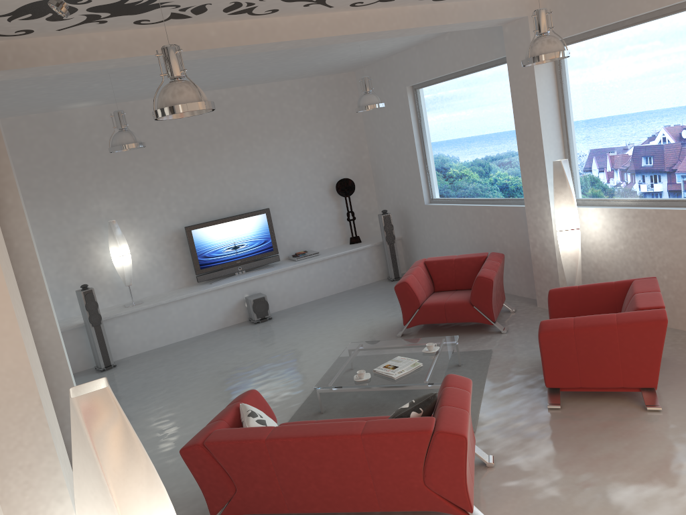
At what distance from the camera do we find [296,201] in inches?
390

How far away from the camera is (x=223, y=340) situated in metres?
8.27

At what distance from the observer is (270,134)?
960 cm

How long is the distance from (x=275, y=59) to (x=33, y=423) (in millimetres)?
6102

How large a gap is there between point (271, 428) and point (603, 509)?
2035 mm

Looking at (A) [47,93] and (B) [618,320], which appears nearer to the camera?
(B) [618,320]

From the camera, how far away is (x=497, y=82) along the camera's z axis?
24.2ft

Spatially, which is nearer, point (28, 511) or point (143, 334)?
point (28, 511)

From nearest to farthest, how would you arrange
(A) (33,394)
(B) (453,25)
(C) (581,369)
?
1. (A) (33,394)
2. (C) (581,369)
3. (B) (453,25)

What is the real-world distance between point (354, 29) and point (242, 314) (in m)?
4.94

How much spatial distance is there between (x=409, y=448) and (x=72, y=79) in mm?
5133

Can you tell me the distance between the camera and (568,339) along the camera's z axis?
4640 mm

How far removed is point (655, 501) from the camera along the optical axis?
3490 mm

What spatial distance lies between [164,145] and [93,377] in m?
3.49

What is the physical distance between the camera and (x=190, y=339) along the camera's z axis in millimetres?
8641

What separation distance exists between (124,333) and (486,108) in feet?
19.0

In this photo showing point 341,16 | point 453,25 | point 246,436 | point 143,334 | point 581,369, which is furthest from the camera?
point 143,334

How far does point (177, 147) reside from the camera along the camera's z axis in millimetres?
8978

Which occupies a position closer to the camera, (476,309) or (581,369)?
(581,369)

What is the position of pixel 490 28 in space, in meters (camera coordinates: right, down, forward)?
(1.76, -2.73, 7.08)

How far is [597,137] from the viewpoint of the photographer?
6.27 m

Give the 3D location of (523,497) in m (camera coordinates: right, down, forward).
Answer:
(1.14, 1.51, 3.74)

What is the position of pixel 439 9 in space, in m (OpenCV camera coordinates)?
(0.94, -2.42, 5.79)
